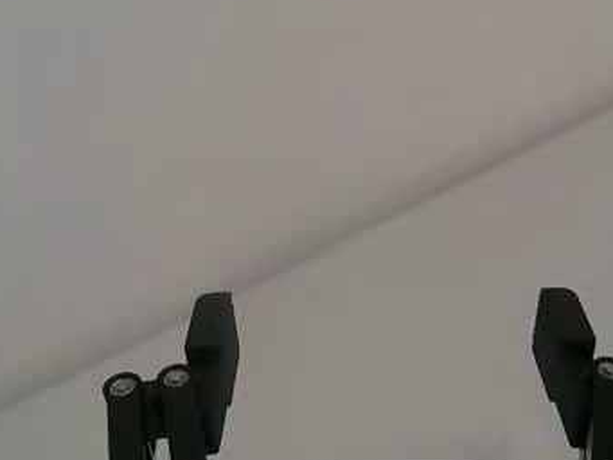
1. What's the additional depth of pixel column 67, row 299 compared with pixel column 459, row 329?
0.058 meters
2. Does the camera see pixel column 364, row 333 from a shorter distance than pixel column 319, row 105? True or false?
true
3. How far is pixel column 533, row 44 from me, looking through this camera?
0.451 meters
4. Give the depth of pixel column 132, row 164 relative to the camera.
0.360 meters
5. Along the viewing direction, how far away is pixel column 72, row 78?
0.332 meters
